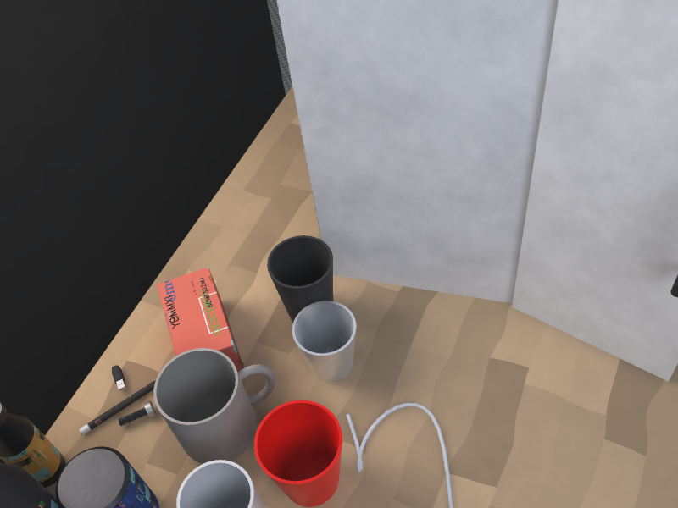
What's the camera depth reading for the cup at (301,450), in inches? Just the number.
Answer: 32.8
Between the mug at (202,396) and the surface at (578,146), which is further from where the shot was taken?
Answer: mug at (202,396)
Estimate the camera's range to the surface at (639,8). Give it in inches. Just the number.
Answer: 21.9
